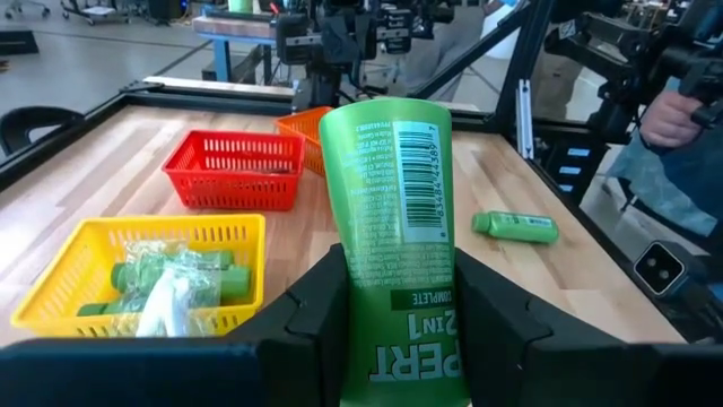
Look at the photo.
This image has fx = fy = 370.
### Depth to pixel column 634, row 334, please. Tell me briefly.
35.0 cm, roughly.

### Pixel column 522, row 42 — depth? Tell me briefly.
Estimated at 69.0 cm.

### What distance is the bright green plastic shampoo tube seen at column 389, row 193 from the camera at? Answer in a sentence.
It's roughly 8.3 cm from the lens.

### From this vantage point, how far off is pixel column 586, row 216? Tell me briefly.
Looks like 52.2 cm.

